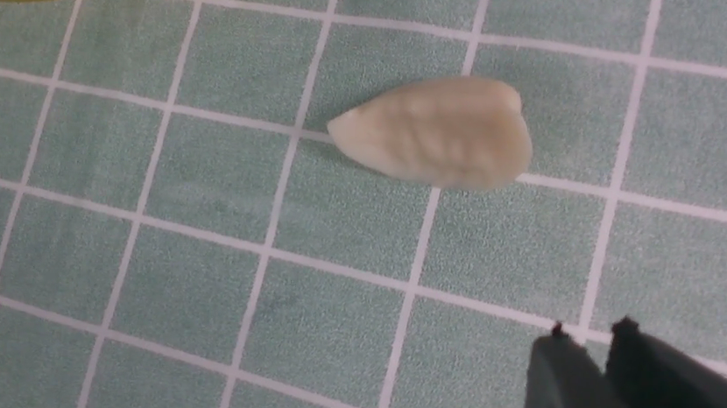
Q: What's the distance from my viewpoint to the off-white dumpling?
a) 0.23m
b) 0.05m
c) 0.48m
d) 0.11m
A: a
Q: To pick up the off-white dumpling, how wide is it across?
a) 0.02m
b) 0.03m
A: b
